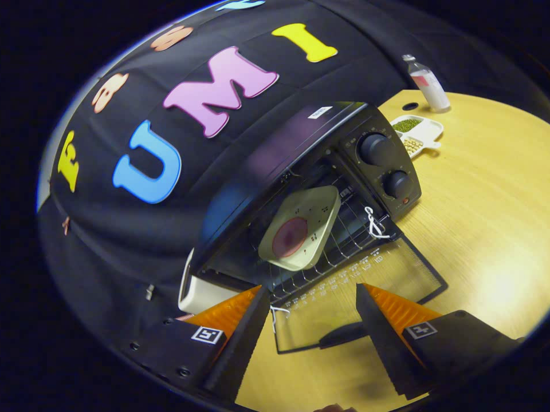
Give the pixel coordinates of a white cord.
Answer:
(373, 226)

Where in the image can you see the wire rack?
(338, 240)

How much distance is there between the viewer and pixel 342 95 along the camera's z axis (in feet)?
1.909

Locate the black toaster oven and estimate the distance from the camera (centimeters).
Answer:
[303,172], 16.8 centimeters

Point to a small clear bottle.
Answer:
[428,82]

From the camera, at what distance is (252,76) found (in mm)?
519

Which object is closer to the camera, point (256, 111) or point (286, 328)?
point (286, 328)

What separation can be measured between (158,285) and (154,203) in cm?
40.5

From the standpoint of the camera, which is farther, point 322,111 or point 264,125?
point 264,125

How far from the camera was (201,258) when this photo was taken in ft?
0.717

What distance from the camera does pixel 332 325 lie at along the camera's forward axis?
0.210 m

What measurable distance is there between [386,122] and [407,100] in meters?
0.497

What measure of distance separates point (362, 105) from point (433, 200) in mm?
196

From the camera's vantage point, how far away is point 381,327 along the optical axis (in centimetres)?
7.0

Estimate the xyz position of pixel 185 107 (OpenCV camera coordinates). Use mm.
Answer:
(-346, -408, 537)

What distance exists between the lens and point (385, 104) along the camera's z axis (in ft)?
1.575

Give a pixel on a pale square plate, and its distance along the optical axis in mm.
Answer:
(301, 226), 267 mm

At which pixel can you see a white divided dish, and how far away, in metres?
(428, 129), 0.262 metres

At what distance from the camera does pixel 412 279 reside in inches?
6.70

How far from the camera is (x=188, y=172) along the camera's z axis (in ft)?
2.144

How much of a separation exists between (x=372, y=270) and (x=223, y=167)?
0.613 meters

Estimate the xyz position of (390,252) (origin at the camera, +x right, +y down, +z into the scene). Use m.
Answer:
(0.158, 0.075, 0.218)
